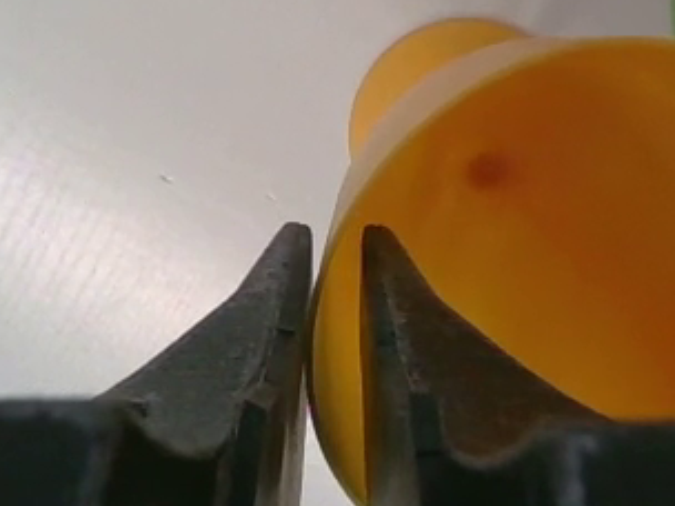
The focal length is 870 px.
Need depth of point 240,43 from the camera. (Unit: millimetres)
275 mm.
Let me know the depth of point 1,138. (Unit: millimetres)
286 mm.
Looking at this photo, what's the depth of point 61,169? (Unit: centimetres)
28.8 cm.
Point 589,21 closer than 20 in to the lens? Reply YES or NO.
YES.
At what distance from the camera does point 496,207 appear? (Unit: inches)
8.0 in.
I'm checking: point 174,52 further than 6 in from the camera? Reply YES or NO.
YES.
